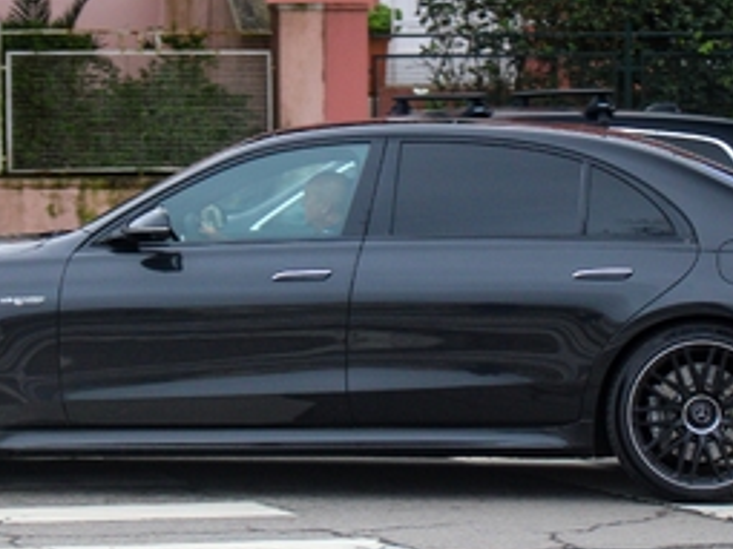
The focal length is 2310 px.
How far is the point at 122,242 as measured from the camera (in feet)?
30.5

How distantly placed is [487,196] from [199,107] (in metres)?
8.53

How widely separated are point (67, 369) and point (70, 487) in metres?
0.68

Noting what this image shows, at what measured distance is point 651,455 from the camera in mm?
9239

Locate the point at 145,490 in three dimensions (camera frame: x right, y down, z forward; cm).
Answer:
(-92, 89, 960)

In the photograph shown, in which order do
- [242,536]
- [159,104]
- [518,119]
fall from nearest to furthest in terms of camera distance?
1. [242,536]
2. [518,119]
3. [159,104]

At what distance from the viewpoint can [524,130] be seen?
375 inches

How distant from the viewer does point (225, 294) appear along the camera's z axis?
9208mm

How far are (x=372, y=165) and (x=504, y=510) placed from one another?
150 cm

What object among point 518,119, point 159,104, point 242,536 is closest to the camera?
point 242,536

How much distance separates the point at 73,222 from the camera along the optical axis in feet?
56.7

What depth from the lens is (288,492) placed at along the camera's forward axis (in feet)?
31.2

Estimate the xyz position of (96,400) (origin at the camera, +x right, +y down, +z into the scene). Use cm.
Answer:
(-108, 50, 923)

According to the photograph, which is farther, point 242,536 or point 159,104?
point 159,104

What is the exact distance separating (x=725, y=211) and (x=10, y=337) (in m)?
2.93

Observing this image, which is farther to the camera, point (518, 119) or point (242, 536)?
point (518, 119)

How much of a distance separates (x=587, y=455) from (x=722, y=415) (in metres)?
0.56

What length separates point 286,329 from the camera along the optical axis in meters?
9.19

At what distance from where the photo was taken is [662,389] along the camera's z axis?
364 inches

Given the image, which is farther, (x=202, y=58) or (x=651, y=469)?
(x=202, y=58)

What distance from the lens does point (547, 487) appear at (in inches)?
385

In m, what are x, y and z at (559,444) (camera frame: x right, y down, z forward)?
(0.77, 0.68, 9.22)

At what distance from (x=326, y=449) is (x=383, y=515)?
419 millimetres
